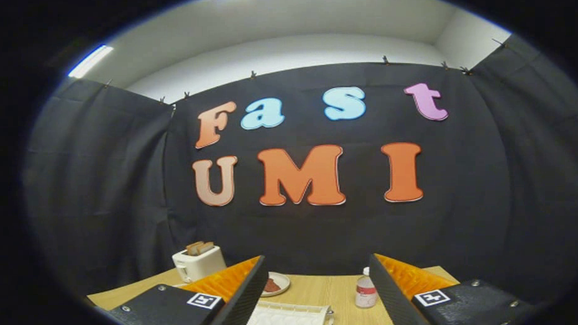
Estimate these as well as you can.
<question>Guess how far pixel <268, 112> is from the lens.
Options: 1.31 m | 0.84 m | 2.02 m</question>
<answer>0.84 m</answer>
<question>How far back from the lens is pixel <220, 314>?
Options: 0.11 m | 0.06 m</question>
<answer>0.06 m</answer>
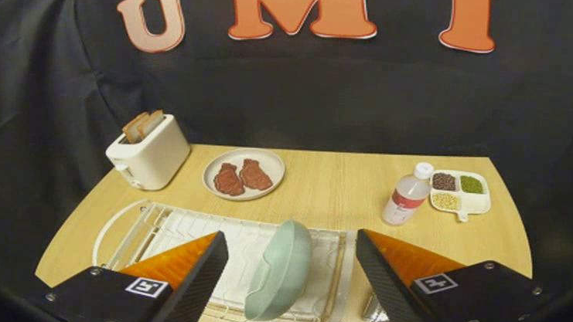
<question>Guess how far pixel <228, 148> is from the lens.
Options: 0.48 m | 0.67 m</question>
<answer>0.67 m</answer>
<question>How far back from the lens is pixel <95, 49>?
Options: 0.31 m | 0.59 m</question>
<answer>0.59 m</answer>
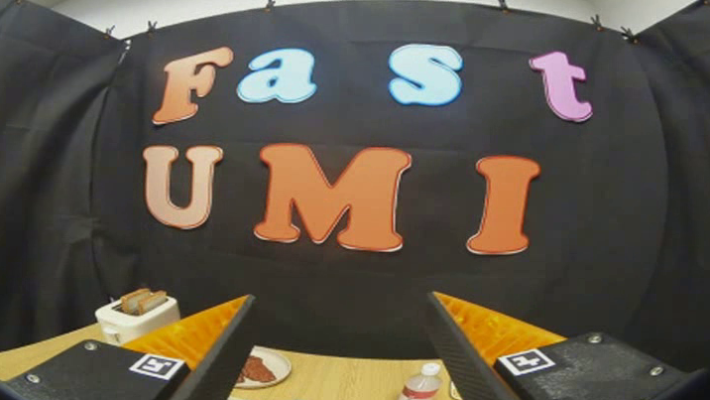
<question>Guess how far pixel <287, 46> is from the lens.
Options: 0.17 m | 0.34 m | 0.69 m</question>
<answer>0.69 m</answer>
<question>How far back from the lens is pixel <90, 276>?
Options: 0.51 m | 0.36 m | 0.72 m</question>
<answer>0.72 m</answer>
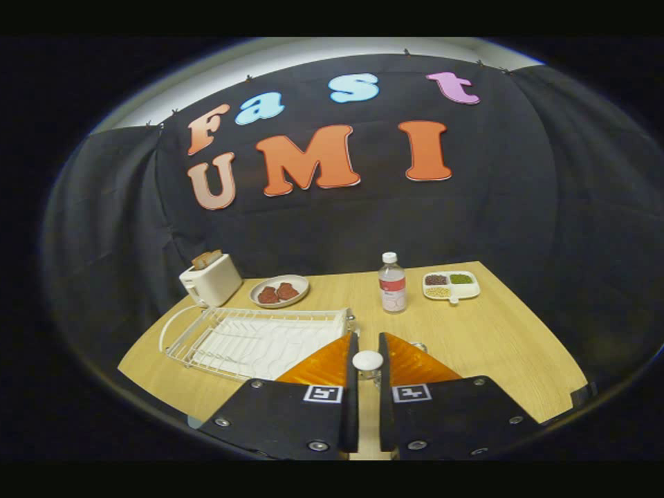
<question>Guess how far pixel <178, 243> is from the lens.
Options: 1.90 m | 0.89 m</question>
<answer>0.89 m</answer>
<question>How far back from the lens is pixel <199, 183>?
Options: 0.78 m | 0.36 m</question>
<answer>0.78 m</answer>
